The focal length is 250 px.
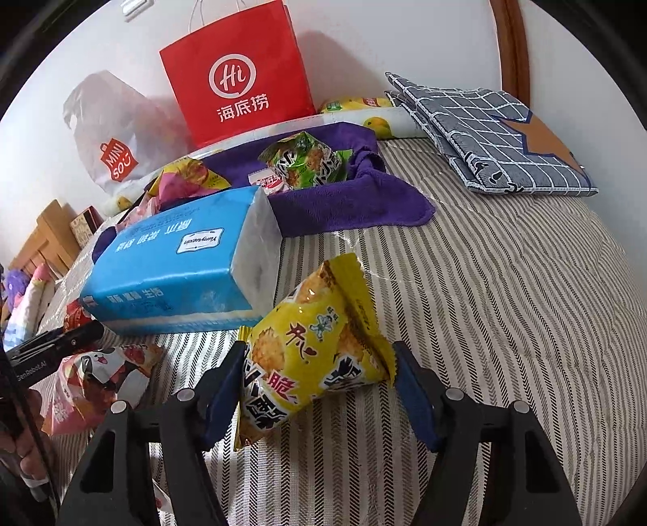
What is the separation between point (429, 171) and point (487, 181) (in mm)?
82

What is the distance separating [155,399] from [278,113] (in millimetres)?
417

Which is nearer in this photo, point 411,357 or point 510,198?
point 411,357

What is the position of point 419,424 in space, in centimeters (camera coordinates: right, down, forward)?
(3.4, 4.8, 7.0)

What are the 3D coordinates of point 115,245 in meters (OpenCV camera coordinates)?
(-0.164, -0.029, 0.149)

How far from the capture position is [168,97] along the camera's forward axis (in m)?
0.37

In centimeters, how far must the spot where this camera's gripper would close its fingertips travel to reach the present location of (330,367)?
4.6

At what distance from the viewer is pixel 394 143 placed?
1.046 ft

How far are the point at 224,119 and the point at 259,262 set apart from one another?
1.197 feet

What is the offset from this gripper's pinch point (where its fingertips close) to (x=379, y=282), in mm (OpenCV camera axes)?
(37, -36, 26)

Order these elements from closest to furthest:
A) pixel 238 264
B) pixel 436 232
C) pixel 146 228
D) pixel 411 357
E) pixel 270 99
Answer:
pixel 411 357 < pixel 238 264 < pixel 146 228 < pixel 436 232 < pixel 270 99

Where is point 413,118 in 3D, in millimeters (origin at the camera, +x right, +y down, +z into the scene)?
(139, -241, 291)

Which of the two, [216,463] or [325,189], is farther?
[325,189]

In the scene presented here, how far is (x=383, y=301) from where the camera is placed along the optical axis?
0.15m

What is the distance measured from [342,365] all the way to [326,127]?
1.095 feet

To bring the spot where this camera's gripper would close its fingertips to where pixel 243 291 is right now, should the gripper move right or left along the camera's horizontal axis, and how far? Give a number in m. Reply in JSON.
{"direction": "left", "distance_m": 0.038}

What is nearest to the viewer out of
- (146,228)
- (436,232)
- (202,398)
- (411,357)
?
(202,398)

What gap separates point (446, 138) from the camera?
218 mm

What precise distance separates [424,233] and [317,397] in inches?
5.79

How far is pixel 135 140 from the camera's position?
0.31 meters

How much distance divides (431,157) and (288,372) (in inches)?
12.37

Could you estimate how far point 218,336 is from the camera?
0.15m

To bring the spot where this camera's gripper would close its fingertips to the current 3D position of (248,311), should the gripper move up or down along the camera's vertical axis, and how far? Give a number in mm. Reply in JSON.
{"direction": "up", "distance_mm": 20}

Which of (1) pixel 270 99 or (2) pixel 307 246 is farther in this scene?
(1) pixel 270 99

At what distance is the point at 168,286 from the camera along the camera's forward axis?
11.4cm

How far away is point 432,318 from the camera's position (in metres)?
0.13

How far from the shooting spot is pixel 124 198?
36.8 centimetres
